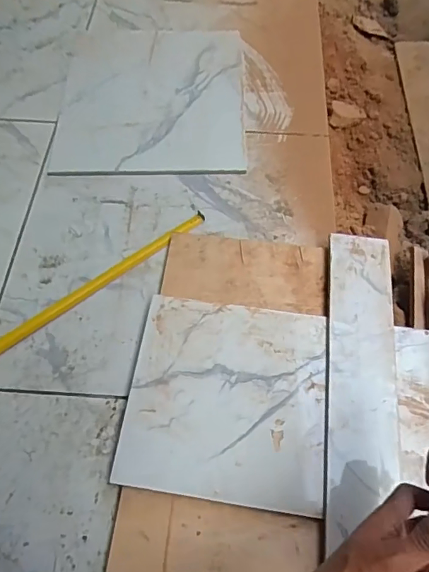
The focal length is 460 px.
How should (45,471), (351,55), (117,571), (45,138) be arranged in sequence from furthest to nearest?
1. (351,55)
2. (45,138)
3. (45,471)
4. (117,571)

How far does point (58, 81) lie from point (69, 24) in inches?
7.94

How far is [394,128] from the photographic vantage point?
1047mm

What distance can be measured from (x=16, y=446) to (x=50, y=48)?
81.2cm

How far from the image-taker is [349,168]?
938 millimetres

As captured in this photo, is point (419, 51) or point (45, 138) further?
point (419, 51)

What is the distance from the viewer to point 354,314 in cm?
62.9

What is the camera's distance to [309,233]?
73.7 centimetres

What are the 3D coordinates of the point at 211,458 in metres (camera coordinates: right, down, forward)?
(-0.004, 0.203, 0.544)

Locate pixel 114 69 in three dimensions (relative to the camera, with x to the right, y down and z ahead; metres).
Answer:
(-0.202, -0.437, 0.931)

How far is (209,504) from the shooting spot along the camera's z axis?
524 millimetres

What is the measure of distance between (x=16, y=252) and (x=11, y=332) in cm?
13.9

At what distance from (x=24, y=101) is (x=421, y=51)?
38.74 inches

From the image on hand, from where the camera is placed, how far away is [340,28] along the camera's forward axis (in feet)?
3.925

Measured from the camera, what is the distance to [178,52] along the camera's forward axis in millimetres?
944

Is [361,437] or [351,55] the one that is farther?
[351,55]

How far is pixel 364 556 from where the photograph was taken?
33.6cm

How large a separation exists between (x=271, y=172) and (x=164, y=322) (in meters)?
0.350

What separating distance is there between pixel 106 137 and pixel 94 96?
120mm

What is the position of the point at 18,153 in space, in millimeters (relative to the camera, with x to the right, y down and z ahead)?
(-352, -237, 827)

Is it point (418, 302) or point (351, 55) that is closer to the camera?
point (418, 302)

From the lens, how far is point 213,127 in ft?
2.739

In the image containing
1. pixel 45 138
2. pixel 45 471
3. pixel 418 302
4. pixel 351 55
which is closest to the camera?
pixel 45 471
